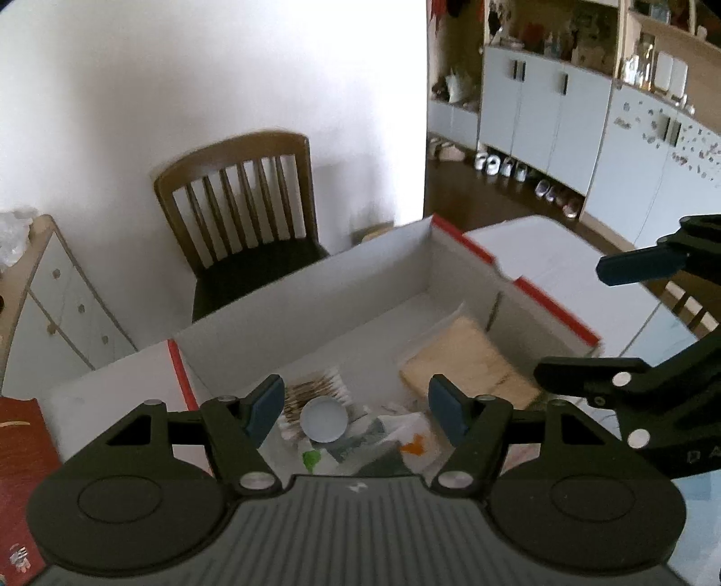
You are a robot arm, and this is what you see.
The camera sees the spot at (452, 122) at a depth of 236.3 cm.
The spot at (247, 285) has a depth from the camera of 91.2 cm.
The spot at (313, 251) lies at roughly 101.2 cm from the camera.
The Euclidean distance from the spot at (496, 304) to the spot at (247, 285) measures 74.4 cm.
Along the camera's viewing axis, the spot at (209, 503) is 5.0 cm out.
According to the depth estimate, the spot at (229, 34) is 61.7 cm from the camera.
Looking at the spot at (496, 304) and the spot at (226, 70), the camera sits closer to the spot at (496, 304).
